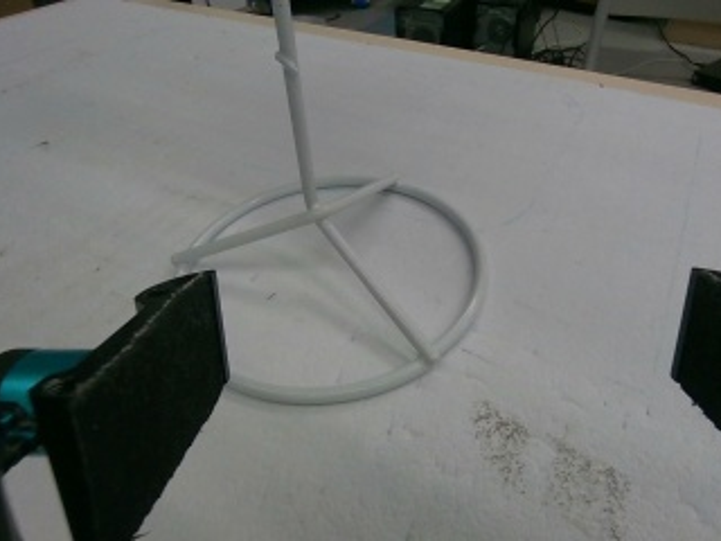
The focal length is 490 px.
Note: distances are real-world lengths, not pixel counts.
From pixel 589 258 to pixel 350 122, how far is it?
17.9 cm

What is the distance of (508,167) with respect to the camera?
0.269 metres

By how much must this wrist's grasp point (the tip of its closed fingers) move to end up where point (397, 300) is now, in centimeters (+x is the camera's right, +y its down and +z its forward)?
(-0.1, 0.6, 9.0)

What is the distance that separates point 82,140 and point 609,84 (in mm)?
363

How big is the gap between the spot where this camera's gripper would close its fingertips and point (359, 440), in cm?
6.9

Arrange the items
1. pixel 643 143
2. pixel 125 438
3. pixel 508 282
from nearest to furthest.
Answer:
1. pixel 125 438
2. pixel 508 282
3. pixel 643 143

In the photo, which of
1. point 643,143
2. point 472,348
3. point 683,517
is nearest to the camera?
point 683,517

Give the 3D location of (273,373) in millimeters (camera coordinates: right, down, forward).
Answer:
(-31, 37, 181)

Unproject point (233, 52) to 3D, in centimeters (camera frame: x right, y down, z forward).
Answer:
(-11.0, -19.0, 43.4)

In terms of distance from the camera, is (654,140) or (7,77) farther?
(7,77)

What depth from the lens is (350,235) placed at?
0.772 feet

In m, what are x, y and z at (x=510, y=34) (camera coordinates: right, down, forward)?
(0.458, -0.718, 1.456)

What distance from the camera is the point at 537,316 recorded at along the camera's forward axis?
18.9cm

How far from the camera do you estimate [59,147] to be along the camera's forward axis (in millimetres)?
322

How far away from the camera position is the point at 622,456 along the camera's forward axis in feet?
0.477

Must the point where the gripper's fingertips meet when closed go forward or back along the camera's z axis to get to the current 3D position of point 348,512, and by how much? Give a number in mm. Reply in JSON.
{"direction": "forward", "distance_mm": 30}

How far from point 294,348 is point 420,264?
0.219ft

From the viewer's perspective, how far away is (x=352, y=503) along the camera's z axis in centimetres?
14.4

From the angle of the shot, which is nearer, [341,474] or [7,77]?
[341,474]

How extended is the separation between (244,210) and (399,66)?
206 millimetres

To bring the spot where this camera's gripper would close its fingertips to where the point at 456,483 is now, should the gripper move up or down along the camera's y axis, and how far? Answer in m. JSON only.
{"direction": "down", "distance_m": 0.057}

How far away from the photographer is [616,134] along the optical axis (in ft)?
0.946

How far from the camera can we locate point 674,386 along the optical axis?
0.161m

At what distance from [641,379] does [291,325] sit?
0.427 ft

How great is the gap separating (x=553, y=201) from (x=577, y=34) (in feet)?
6.966

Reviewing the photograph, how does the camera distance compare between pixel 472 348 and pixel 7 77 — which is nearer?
pixel 472 348

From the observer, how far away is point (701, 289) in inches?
2.89
